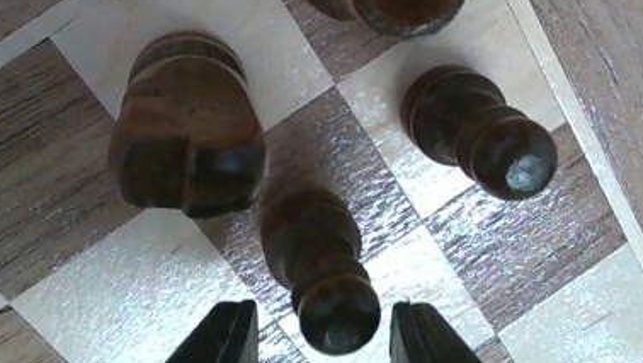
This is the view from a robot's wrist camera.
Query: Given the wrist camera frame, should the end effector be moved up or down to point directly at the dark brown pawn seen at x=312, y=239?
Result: Up.
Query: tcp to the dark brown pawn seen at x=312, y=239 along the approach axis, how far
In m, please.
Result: 0.010 m.
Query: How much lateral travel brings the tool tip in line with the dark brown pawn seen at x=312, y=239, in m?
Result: 0.002 m to the left.
